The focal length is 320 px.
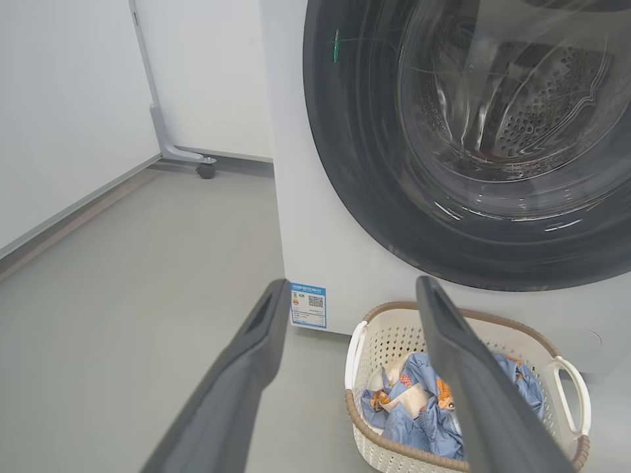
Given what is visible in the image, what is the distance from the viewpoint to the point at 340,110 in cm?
31.1

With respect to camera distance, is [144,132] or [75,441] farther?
[144,132]

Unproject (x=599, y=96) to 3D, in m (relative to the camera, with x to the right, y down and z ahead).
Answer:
(0.292, -0.145, 0.295)

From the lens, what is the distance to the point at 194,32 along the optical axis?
82.9 centimetres

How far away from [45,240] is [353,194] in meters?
0.839

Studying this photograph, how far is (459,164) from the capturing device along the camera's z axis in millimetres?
368

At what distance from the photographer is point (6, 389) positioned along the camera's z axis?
0.535 meters

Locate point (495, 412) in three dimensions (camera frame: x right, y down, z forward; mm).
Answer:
(34, 34, 59)

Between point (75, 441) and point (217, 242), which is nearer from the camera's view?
point (75, 441)

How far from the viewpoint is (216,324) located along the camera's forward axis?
25.01 inches

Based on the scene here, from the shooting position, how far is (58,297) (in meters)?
0.694

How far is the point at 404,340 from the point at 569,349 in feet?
0.845

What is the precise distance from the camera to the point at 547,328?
44.9cm

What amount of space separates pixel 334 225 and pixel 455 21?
25.9 cm

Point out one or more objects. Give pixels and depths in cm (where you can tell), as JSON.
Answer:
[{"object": "glass bowl", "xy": [517, 99]}, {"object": "basket", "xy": [387, 341], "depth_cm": 49.6}]

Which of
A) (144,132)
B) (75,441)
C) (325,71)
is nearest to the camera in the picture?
(325,71)

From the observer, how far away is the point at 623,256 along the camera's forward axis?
0.310m

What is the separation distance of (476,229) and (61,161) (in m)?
0.890
